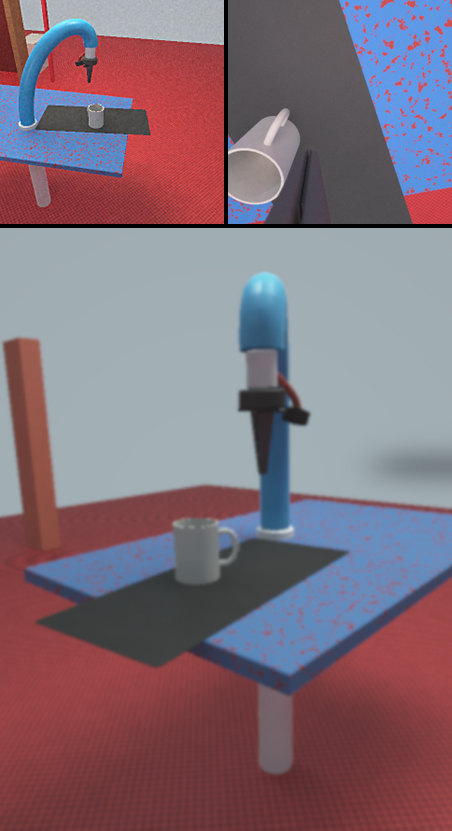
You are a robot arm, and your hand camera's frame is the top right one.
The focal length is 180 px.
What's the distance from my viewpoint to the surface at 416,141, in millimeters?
309

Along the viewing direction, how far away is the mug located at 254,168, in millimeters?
266

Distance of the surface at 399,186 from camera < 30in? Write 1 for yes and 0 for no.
1

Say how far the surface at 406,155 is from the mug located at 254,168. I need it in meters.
0.26

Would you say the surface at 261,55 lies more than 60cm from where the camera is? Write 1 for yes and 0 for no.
0

